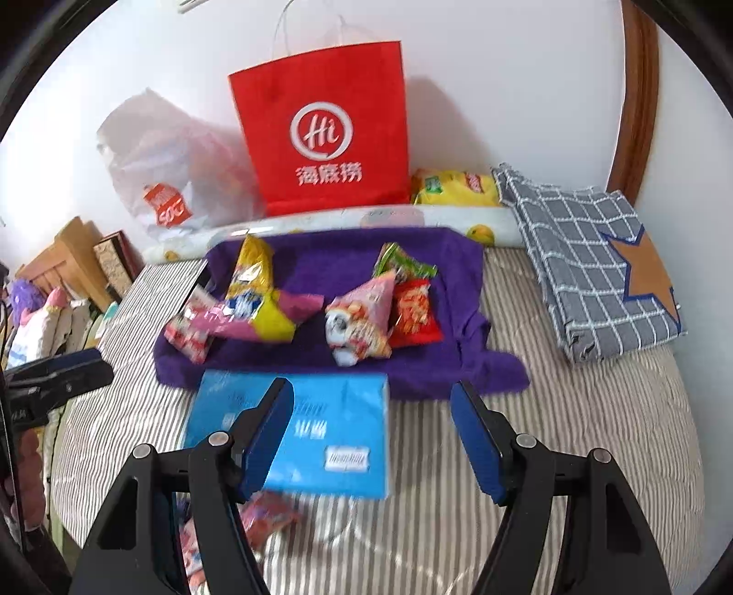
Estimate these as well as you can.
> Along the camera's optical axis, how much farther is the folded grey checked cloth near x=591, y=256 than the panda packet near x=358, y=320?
Around 63 millimetres, I think.
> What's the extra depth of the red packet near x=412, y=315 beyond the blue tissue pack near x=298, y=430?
99 millimetres.
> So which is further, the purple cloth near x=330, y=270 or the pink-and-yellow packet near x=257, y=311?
I'd go with the purple cloth.
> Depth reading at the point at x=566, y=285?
I'd say 251 millimetres.
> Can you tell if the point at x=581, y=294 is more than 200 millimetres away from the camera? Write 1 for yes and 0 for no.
1
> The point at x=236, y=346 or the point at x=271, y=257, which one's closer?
Should be the point at x=236, y=346.
